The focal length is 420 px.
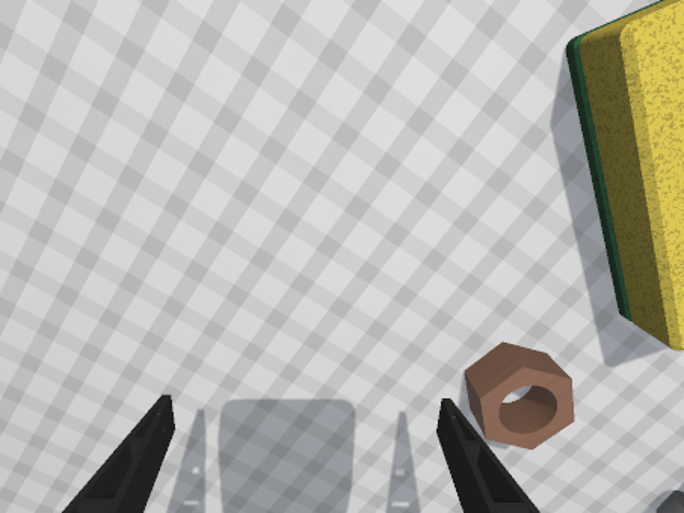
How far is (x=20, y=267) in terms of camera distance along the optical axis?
0.467ft

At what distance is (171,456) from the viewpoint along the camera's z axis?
173 mm

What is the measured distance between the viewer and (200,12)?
4.79 inches

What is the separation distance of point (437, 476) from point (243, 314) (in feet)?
0.363

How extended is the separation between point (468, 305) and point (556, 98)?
74 mm

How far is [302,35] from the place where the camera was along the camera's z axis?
0.126 meters

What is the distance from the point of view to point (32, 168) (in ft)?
0.433

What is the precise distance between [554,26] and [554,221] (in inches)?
2.40

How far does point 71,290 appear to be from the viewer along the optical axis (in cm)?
14.7

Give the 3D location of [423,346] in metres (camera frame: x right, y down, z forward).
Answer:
(0.031, 0.034, 0.164)

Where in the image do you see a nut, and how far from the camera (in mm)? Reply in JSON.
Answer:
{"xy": [523, 412], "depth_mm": 169}

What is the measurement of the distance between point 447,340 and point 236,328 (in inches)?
3.14

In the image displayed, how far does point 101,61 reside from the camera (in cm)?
12.4

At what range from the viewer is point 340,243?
0.148 m

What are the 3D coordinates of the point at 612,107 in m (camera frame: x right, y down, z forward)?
(0.075, -0.041, 0.122)
